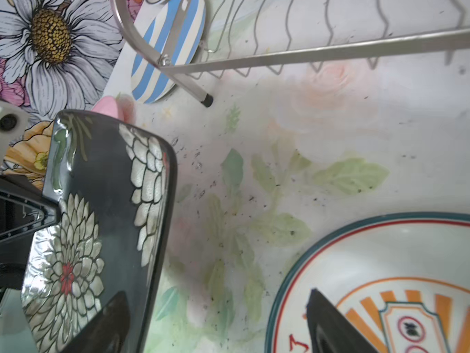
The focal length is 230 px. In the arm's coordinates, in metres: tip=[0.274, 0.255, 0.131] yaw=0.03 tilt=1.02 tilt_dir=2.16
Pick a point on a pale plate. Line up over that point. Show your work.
Pale plate: pixel (440, 283)
Spot straight below the gripper: (312, 282)
Gap right in the picture ~ 0.072 m
Gap up in the picture ~ 0.004 m
Picture right, in the arm's axes = (cos(yaw), sin(yaw)) = (cos(0.03), sin(0.03)) = (1.000, 0.030)
Picture up, in the arm's axes = (-sin(yaw), cos(yaw)) = (-0.030, 1.000)
Move = gap right * picture right + gap up * picture up = 0.072 * (1.000, 0.030) + 0.004 * (-0.030, 1.000) = (0.072, 0.006) m
Target = tip + move = (0.274, 0.255) + (0.072, 0.006) = (0.346, 0.261) m
Distance to move = sqrt(0.072**2 + 0.006**2) = 0.072 m
Lined up to begin with (within 0.02 m)? 0.072 >= 0.02, so no
